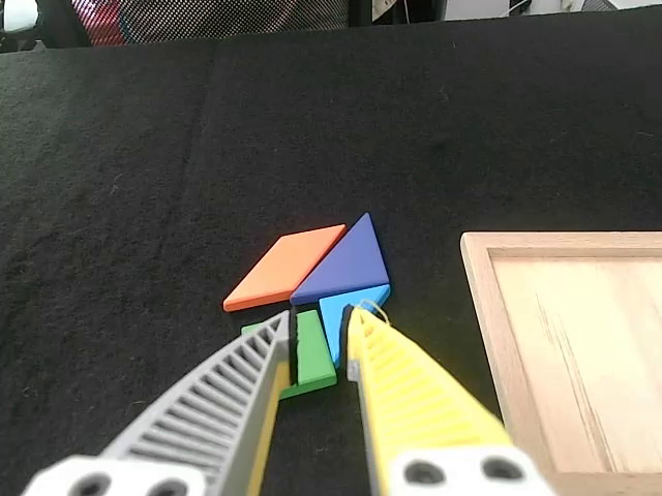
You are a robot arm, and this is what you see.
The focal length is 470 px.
- In terms of distance from the camera, does the green square located at (311,362) exceed the dark blue triangle located at (347,264)?
= No.
